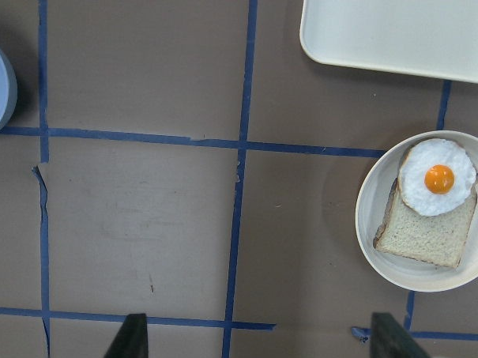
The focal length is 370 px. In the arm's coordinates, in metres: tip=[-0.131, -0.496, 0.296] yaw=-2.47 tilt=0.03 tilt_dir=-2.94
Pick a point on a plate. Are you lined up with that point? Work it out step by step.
Plate: at (412, 274)
Where the gripper would land: (233, 207)
Gap right in the picture: about 0.223 m
Gap up in the picture: about -0.089 m
Picture right, in the arm's axes = (cos(yaw), sin(yaw)) = (cos(-2.47), sin(-2.47)) = (-0.783, -0.622)
Picture up, in the arm's axes = (-sin(yaw), cos(yaw)) = (0.622, -0.783)
Move = gap right * picture right + gap up * picture up = 0.223 * (-0.783, -0.622) + (-0.089) * (0.622, -0.783) = (-0.230, -0.069) m
Goal = tip + move = (-0.131, -0.496) + (-0.230, -0.069) = (-0.361, -0.565) m
Distance to move = sqrt((-0.230)^2 + (-0.069)^2) = 0.240 m
Lined up (within 0.02 m)? 0.240 >= 0.02, so no
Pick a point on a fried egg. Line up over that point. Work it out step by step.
Fried egg: at (436, 171)
Where the gripper would land: (233, 207)
Gap right in the picture: about 0.234 m
Gap up in the picture: about 0.042 m
Picture right, in the arm's axes = (cos(yaw), sin(yaw)) = (cos(-2.47), sin(-2.47)) = (-0.783, -0.622)
Picture up, in the arm's axes = (-sin(yaw), cos(yaw)) = (0.622, -0.783)
Move = gap right * picture right + gap up * picture up = 0.234 * (-0.783, -0.622) + 0.042 * (0.622, -0.783) = (-0.157, -0.178) m
Goal = tip + move = (-0.131, -0.496) + (-0.157, -0.178) = (-0.288, -0.674) m
Distance to move = sqrt((-0.157)^2 + (-0.178)^2) = 0.237 m
Lined up before moving (within 0.02 m)? 0.237 >= 0.02, so no
